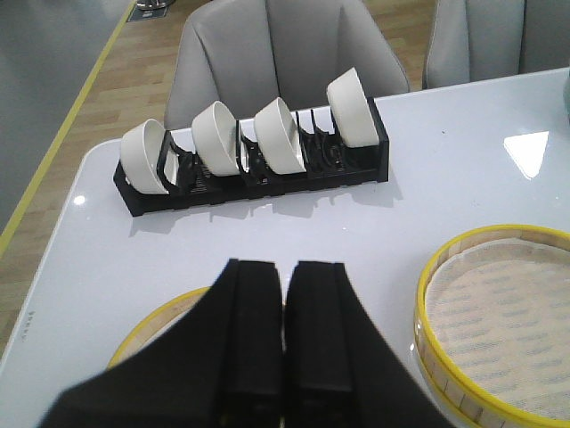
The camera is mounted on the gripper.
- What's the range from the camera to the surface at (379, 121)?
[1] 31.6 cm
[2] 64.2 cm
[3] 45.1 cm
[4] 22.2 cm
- [2]
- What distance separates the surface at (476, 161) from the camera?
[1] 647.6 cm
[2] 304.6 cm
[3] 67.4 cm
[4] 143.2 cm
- [3]
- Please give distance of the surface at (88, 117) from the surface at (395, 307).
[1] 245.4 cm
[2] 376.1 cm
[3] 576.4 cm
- [1]
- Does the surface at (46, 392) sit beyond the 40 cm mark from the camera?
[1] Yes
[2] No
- [1]
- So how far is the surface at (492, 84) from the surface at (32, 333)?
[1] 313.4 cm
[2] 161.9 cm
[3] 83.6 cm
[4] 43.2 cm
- [3]
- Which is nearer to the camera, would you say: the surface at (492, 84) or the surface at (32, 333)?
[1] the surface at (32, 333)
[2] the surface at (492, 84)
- [1]
